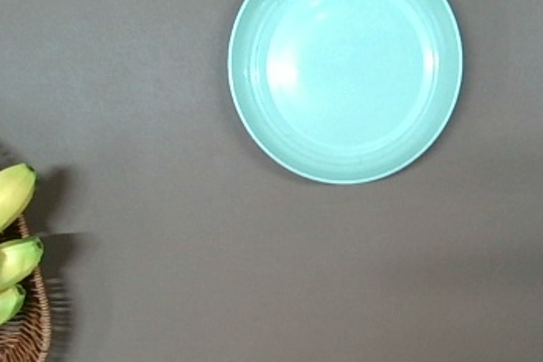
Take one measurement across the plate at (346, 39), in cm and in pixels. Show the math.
True size ~ 19.9 cm
Edge pixels: (227, 62), (461, 62)
Size in the image = 461 - 227 = 234 px
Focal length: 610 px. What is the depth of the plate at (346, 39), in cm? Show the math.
Depth = focal length * true size / size in the image = 610 * 19.9 / 234 = 51.9 cm
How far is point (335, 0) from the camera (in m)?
0.515
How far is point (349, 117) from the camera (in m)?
0.537
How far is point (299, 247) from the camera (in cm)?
57.1
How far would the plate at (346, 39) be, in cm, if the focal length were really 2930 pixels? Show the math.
Depth = focal length * true size / size in the image = 2930 * 19.9 / 234 = 249.2 cm
